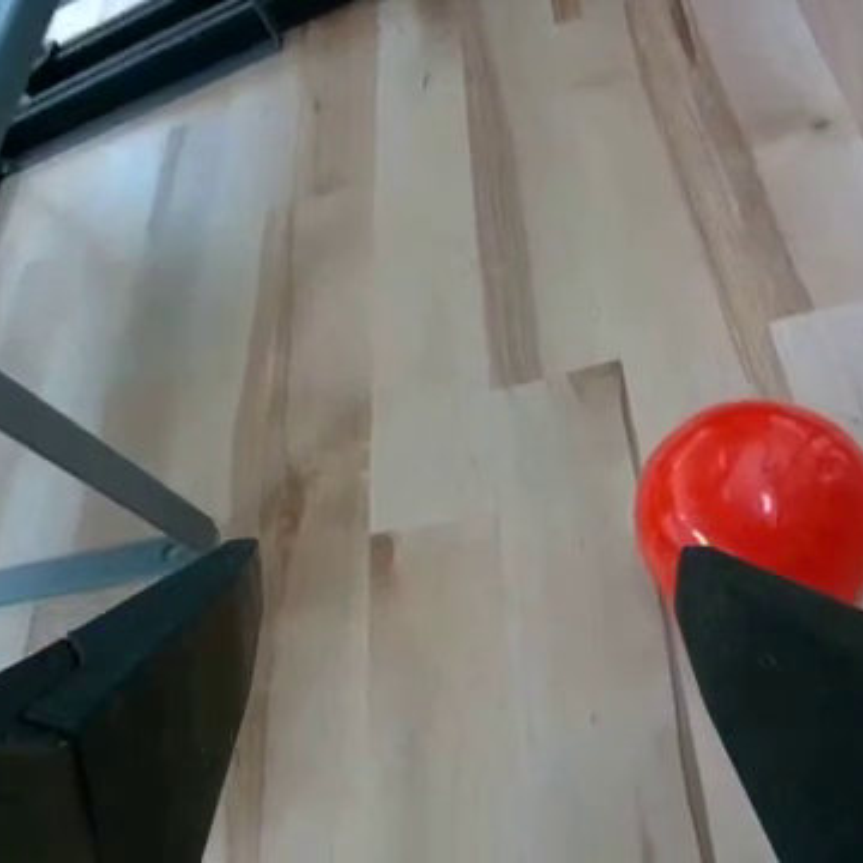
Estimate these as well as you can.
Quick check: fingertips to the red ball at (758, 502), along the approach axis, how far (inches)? ~2.1 inches
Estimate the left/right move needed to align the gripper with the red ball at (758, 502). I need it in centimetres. right: 6.6 centimetres
